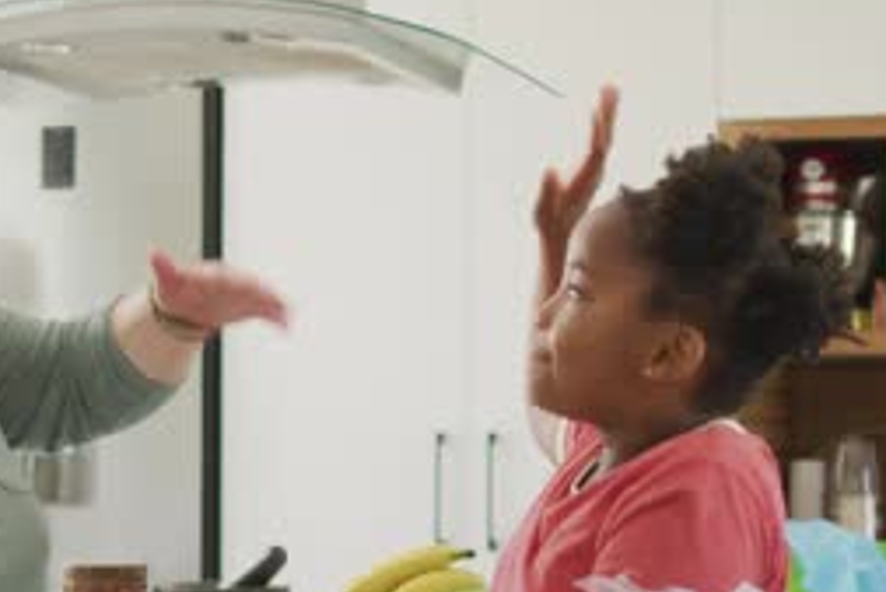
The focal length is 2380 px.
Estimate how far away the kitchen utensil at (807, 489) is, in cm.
422.7
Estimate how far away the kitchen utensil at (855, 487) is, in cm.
414.1
